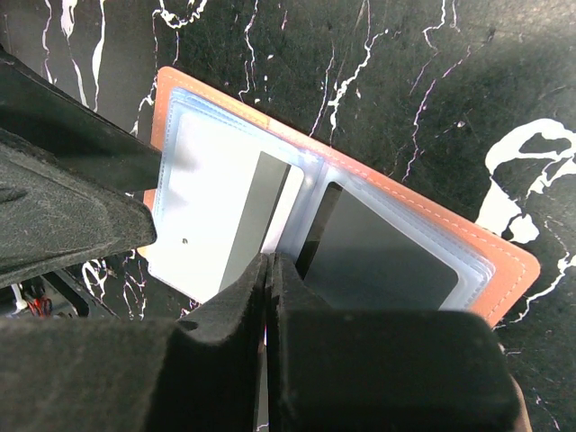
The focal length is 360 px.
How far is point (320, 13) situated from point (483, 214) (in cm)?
8.2

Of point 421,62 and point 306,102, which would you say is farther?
point 306,102

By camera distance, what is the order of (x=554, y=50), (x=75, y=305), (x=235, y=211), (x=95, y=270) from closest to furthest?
(x=554, y=50), (x=235, y=211), (x=95, y=270), (x=75, y=305)

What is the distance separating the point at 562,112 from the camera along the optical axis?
0.295 ft

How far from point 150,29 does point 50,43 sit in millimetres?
84

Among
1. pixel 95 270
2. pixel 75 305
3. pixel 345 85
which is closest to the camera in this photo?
pixel 345 85

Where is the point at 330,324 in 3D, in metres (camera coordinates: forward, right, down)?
(0.035, 0.004, 0.010)

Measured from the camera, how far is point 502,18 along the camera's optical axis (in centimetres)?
9.1

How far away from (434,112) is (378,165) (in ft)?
0.078

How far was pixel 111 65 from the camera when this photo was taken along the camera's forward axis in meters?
0.175

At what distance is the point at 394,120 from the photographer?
11.2cm

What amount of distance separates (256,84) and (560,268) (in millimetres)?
117

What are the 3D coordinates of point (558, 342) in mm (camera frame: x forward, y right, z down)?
(107, 83, 38)

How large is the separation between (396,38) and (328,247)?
7.1 centimetres

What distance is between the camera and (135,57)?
0.538 ft

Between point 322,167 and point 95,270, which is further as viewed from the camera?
point 95,270

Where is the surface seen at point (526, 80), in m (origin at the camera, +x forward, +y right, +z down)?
(0.092, 0.062, -0.037)

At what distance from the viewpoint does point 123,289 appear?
0.238 metres

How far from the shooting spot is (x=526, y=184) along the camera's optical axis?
0.099 metres

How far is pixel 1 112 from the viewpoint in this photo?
135 mm

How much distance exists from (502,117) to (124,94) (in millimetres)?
166

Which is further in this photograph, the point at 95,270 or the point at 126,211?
the point at 95,270

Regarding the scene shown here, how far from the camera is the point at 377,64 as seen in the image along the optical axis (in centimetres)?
11.0
